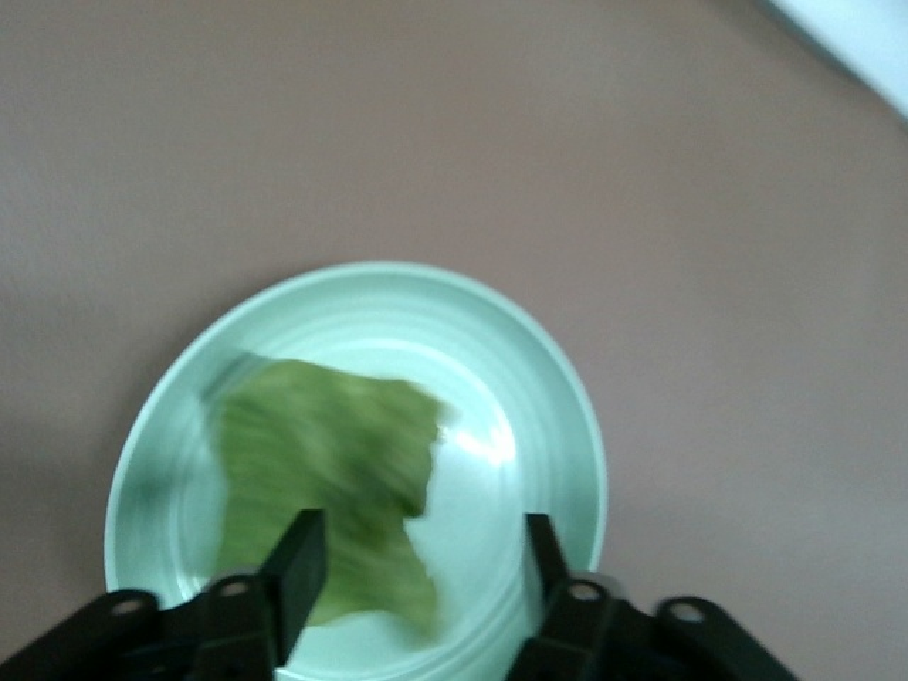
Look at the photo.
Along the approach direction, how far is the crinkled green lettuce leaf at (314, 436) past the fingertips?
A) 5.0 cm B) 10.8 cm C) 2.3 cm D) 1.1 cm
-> A
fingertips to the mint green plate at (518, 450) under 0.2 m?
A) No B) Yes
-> B
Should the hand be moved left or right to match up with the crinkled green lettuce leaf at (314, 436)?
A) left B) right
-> A
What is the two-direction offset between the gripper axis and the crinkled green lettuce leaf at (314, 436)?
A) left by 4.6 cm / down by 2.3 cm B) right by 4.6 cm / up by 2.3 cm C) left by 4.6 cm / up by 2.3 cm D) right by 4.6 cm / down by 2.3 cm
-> C
